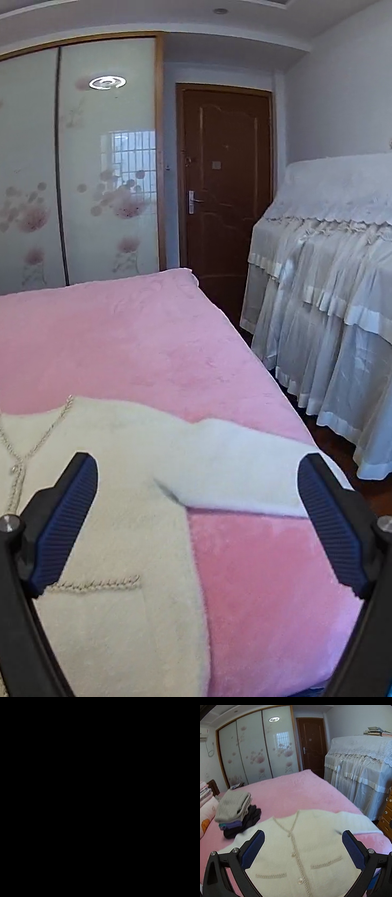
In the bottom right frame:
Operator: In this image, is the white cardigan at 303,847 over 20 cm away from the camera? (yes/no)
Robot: yes
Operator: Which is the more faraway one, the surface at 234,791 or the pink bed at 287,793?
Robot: the pink bed at 287,793
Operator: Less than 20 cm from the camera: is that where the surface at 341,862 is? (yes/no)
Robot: no
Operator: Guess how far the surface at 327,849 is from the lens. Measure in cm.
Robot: approximately 37.7 cm
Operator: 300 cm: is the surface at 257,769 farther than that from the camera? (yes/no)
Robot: no
